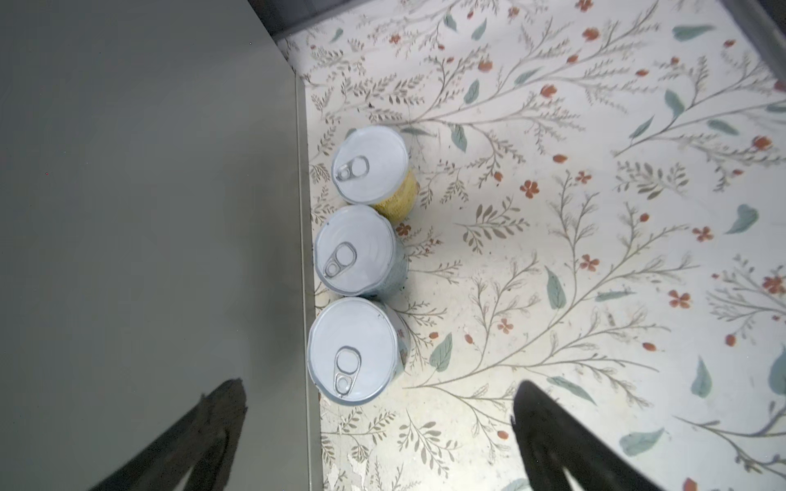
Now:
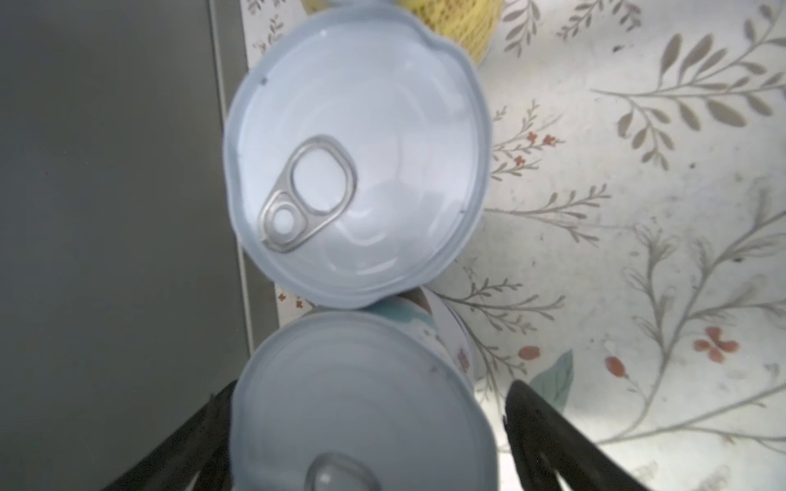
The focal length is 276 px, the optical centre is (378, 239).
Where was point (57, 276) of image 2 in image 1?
[260, 283]
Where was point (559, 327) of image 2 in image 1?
[445, 322]
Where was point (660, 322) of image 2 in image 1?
[484, 317]
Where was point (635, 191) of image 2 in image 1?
[471, 262]
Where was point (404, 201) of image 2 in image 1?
[371, 262]
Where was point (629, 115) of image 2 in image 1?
[467, 233]
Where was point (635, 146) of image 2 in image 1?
[469, 245]
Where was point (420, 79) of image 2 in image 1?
[376, 226]
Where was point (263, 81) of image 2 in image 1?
[327, 223]
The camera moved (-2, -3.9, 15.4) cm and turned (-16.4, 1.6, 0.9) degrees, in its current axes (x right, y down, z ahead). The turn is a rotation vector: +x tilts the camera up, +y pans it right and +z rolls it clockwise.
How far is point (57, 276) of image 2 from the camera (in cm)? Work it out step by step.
In image 1: (260, 283)
Lens distortion: small
With the camera's turn undone = (260, 283) rotated by (16.4, -1.6, -0.9) degrees = (251, 205)
Shift in x = 251 - 57 = 194 px
Pixels from centre = 251 - 378 = -127 px
Depth = (focal length × move right - pixels from centre × move ahead) / shift = (276 × (-2) - (-127) × 15.4) / 194 = (-552 - (-1955.8)) / 194 = 1403.8 / 194 = 7.2 cm
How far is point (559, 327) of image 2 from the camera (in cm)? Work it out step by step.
In image 1: (445, 322)
Lens distortion: small
With the camera's turn undone = (445, 322) rotated by (16.4, -1.6, -0.9) degrees = (435, 239)
Shift in x = 435 - 559 = -124 px
Pixels from centre = 435 - 378 = 57 px
Depth = (focal length × move right - pixels from centre × move ahead) / shift = (276 × (-2) - 57 × 15.4) / (-124) = (-552 - 877.8) / (-124) = -1429.8 / (-124) = 11.5 cm
